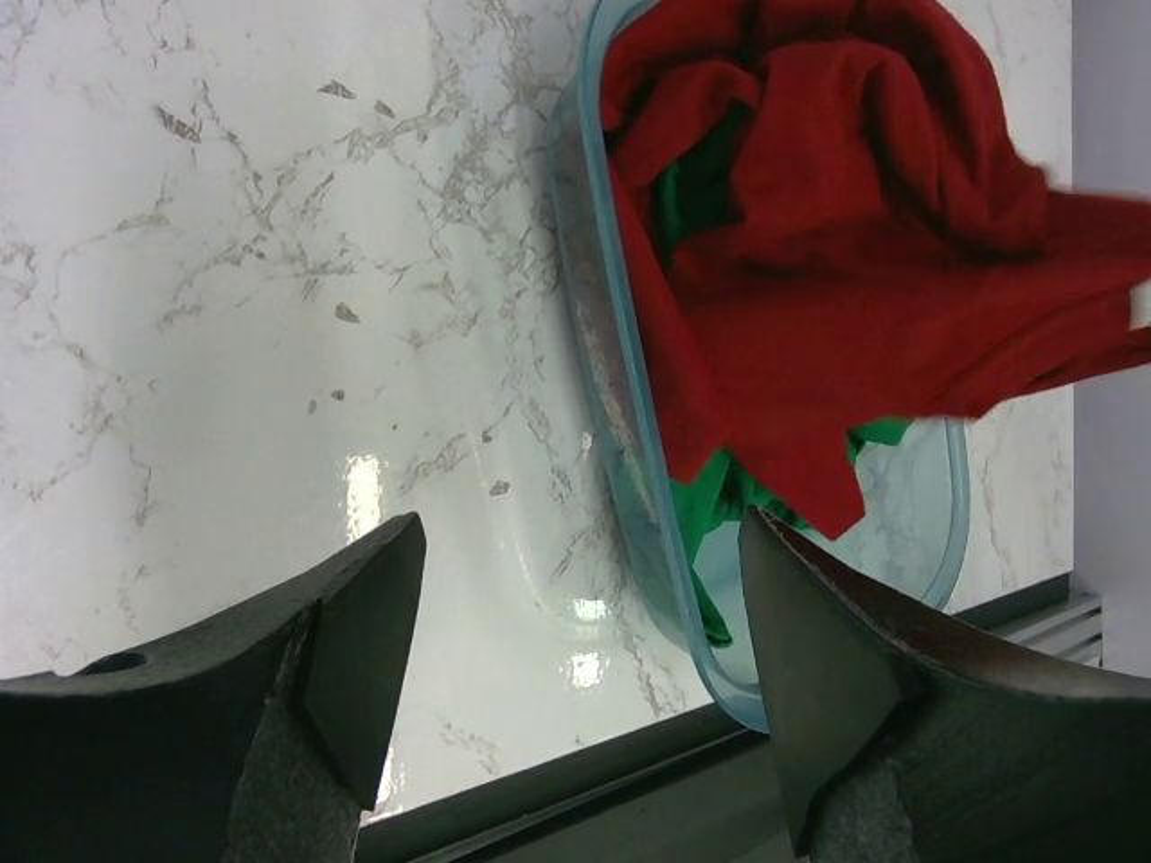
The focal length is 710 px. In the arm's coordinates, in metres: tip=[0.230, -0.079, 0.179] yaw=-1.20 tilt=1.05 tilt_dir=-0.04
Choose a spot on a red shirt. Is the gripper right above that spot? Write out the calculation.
Red shirt: at (846, 234)
Going straight down, the gripper lands at: (344, 493)
Gap right in the image ≈ 0.204 m
Gap up in the image ≈ 0.120 m
Image right, in the arm's axes = (cos(yaw), sin(yaw)) = (cos(-1.20), sin(-1.20)) = (0.362, -0.932)
Image up, in the arm's axes = (-sin(yaw), cos(yaw)) = (0.932, 0.362)
Move = gap right · image right + gap up · image up = 0.204 · (0.362, -0.932) + 0.120 · (0.932, 0.362) = (0.186, -0.147) m
New position = tip + move = (0.230, -0.079) + (0.186, -0.147) = (0.416, -0.226) m
Distance to move = √(0.186² + (-0.147)²) = 0.237 m
Lined up (within 0.02 m)? 0.237 ≥ 0.02, so no
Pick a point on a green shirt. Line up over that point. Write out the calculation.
Green shirt: at (720, 504)
Going straight down, the gripper lands at: (344, 493)
Gap right in the image ≈ 0.185 m
Gap up in the image ≈ -0.009 m
Image right, in the arm's axes = (cos(yaw), sin(yaw)) = (cos(-1.20), sin(-1.20)) = (0.362, -0.932)
Image up, in the arm's axes = (-sin(yaw), cos(yaw)) = (0.932, 0.362)
Move = gap right · image right + gap up · image up = 0.185 · (0.362, -0.932) + (-0.009) · (0.932, 0.362) = (0.059, -0.176) m
New position = tip + move = (0.230, -0.079) + (0.059, -0.176) = (0.289, -0.255) m
Distance to move = √(0.059² + (-0.176)²) = 0.186 m
Lined up before the move (within 0.02 m)? 0.186 ≥ 0.02, so no
